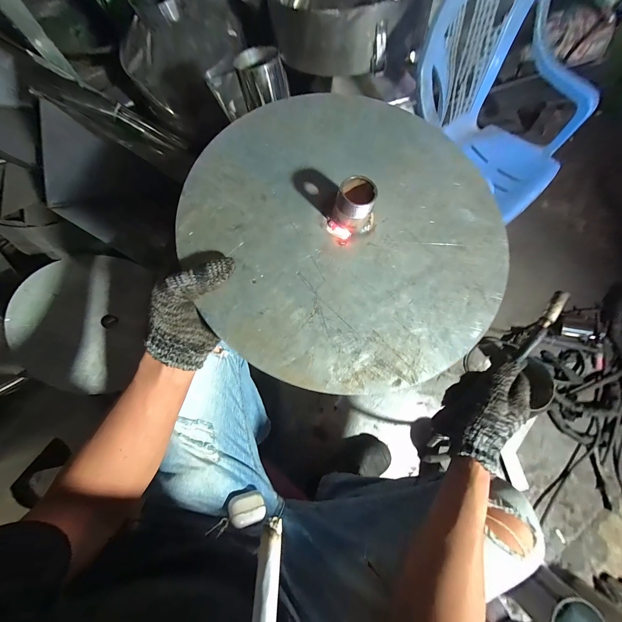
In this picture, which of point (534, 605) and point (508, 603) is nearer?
point (534, 605)

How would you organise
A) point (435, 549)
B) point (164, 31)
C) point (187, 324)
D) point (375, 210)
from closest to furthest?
point (187, 324) < point (375, 210) < point (435, 549) < point (164, 31)

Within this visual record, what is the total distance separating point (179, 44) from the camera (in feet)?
2.569

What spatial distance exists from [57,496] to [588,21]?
6.841 feet

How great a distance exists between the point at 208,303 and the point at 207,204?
0.119m

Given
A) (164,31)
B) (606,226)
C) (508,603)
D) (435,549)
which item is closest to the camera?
(435,549)

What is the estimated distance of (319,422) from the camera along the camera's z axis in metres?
0.831

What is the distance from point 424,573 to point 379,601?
0.085 metres

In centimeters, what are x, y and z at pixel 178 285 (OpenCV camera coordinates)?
(-13.2, -2.6, 26.4)

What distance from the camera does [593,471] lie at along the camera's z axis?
763mm

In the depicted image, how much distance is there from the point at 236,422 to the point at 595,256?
134.4cm

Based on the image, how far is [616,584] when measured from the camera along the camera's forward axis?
0.668 meters

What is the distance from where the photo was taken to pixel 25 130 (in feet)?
2.724

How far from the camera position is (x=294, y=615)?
38.4 centimetres

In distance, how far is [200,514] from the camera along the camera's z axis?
43.6 centimetres

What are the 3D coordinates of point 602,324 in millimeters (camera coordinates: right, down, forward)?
(942, 43, 857)

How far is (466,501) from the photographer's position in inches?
13.88

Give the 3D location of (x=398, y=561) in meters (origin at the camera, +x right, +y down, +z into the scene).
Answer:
(0.125, 0.357, 0.379)

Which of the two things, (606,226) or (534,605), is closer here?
(534,605)

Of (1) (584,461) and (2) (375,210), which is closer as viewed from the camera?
(2) (375,210)

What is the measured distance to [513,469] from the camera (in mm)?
765

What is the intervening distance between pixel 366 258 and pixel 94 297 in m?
0.837

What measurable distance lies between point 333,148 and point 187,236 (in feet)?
0.700
